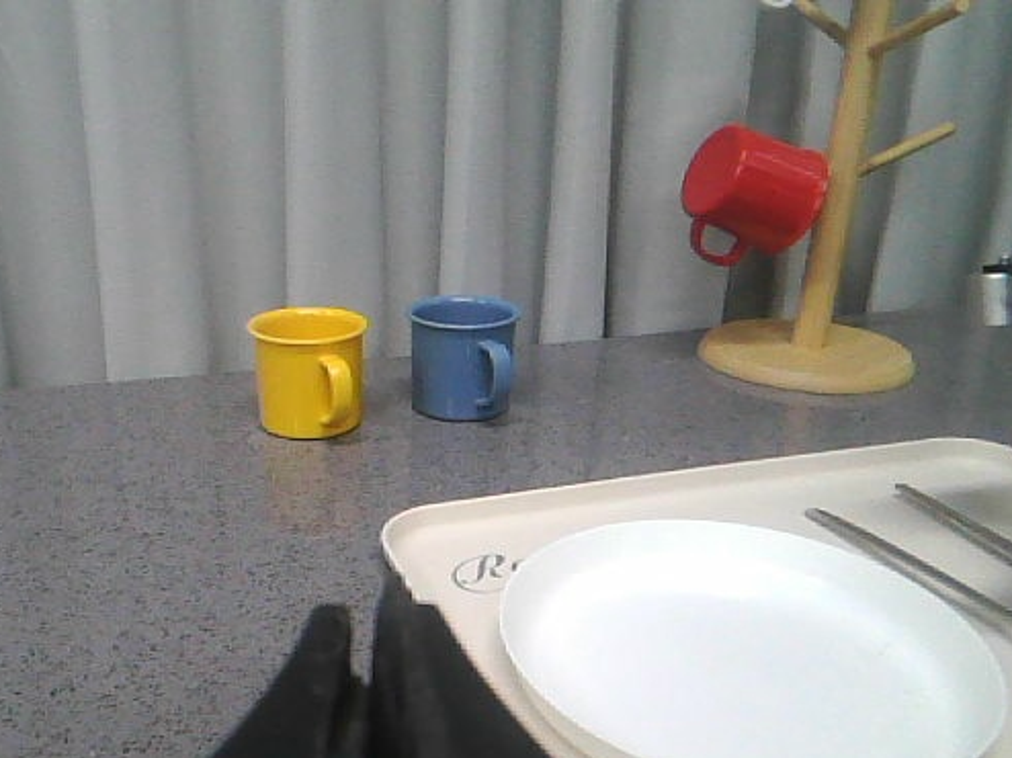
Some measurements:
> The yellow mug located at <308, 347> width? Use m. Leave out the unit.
0.067
